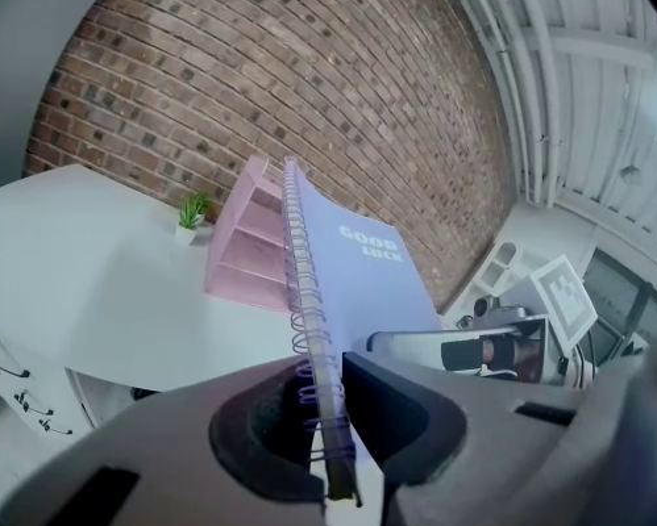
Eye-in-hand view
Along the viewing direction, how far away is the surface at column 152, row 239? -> I'd estimate 37 centimetres.
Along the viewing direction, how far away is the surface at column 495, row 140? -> I'd estimate 116 centimetres.
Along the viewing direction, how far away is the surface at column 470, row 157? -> I'd estimate 111 centimetres.
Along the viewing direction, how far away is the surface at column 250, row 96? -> I'd estimate 50 centimetres.
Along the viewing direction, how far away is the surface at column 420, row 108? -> I'd estimate 77 centimetres.
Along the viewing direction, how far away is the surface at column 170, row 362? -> I'd estimate 22 centimetres.
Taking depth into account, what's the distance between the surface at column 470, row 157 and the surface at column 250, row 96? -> 140 centimetres
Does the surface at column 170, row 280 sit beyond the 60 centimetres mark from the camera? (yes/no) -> no
